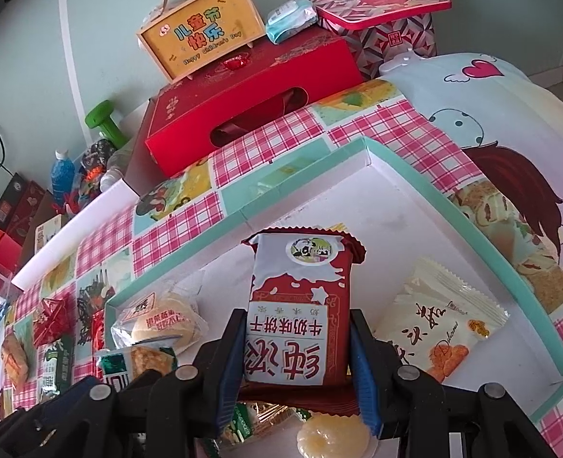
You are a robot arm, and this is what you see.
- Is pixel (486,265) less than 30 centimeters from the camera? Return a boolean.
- true
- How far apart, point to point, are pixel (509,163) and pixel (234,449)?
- 29.6 centimeters
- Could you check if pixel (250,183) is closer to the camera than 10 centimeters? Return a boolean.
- false
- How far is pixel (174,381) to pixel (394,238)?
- 17.1 centimeters
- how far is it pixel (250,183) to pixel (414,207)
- 15.6 centimeters
